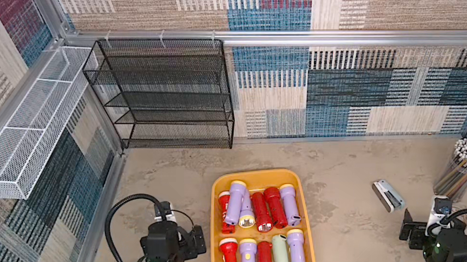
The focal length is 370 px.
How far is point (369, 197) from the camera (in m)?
1.084
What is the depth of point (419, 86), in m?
1.119
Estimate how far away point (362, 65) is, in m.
1.065
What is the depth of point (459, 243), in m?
0.708
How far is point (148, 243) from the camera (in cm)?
69.7
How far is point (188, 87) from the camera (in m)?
1.109
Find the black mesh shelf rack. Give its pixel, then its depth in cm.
(160, 94), 111.3 cm
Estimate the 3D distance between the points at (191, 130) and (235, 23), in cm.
40.7
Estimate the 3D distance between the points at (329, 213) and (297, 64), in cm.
43.6
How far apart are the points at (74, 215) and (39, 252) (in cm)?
16.4
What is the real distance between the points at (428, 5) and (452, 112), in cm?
40.4
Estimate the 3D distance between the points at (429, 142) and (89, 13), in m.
1.075
